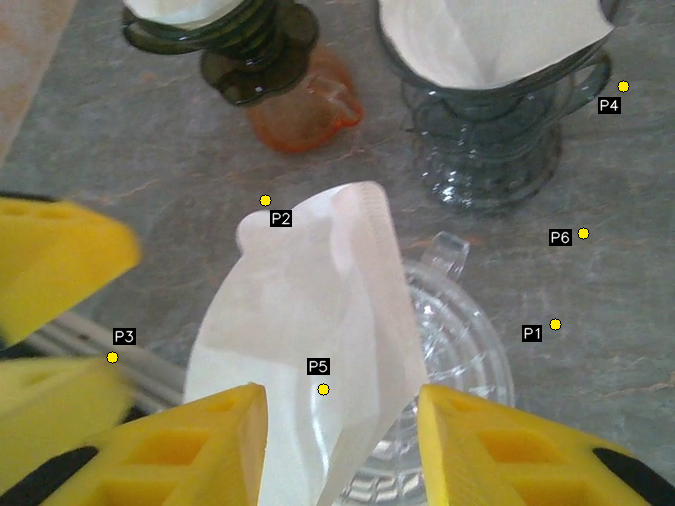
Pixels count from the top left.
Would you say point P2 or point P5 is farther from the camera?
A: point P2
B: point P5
A
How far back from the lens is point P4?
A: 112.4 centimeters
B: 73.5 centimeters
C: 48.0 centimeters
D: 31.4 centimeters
D
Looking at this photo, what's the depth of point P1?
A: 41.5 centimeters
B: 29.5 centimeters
B
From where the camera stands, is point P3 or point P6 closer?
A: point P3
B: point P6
B
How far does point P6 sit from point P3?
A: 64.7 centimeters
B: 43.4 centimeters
B
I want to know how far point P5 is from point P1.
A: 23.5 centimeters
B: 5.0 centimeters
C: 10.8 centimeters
A
